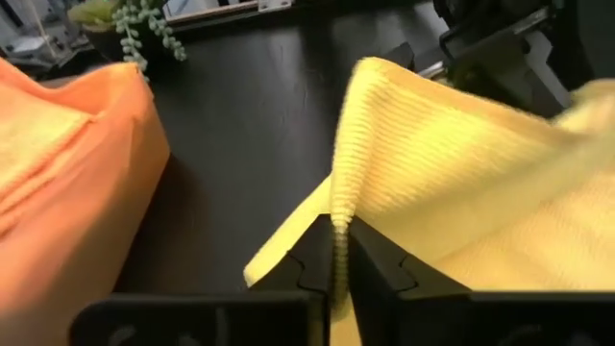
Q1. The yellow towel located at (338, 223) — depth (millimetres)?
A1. Roughly 98 mm

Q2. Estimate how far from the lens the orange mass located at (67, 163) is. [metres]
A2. Roughly 0.18 m

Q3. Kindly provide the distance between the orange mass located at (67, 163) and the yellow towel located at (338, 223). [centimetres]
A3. Roughly 17 cm

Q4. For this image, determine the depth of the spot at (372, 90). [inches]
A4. Roughly 5 in

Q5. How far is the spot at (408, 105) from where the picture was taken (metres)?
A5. Roughly 0.12 m

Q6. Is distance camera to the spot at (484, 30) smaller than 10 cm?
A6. No

